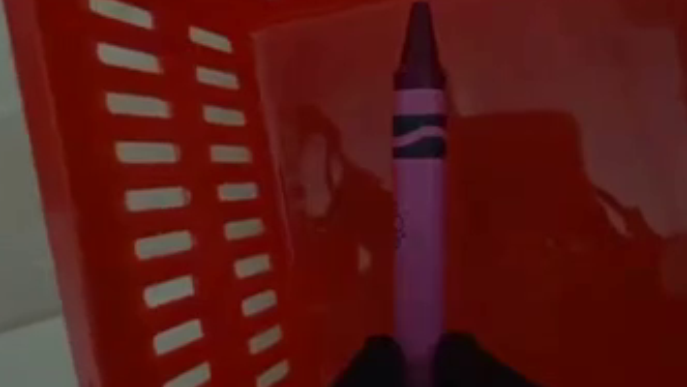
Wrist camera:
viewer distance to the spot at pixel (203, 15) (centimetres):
12
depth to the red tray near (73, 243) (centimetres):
9
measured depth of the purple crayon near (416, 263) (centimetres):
10
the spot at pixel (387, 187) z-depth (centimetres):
13
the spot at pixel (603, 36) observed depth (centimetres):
12
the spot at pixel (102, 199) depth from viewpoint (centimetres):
9
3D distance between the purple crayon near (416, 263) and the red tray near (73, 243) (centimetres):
5
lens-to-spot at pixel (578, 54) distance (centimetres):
13
